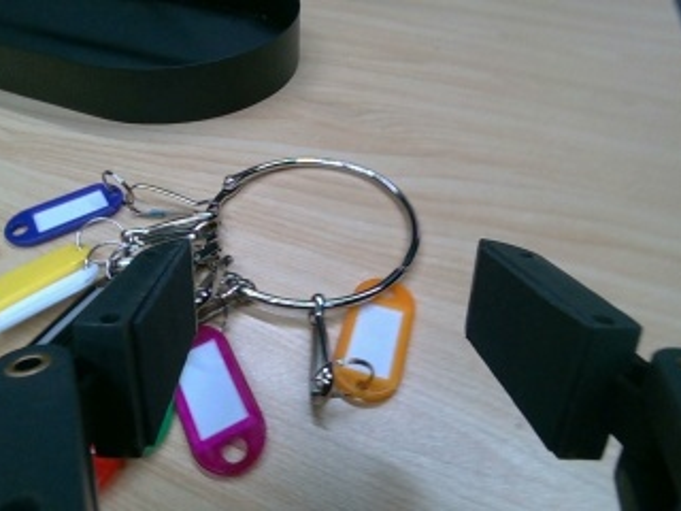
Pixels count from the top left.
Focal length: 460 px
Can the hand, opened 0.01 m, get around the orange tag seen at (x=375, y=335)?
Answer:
Nope.
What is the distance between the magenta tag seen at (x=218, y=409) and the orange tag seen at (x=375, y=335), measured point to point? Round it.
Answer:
0.06 m.
